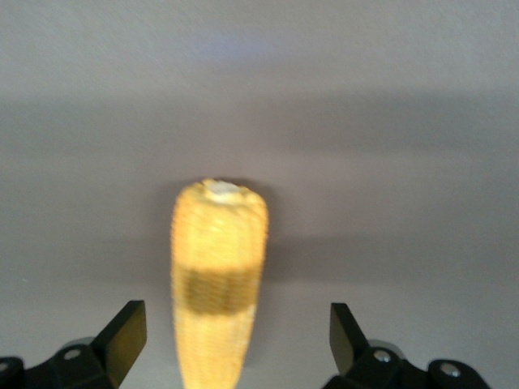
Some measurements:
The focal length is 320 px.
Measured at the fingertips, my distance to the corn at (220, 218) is 2 in.
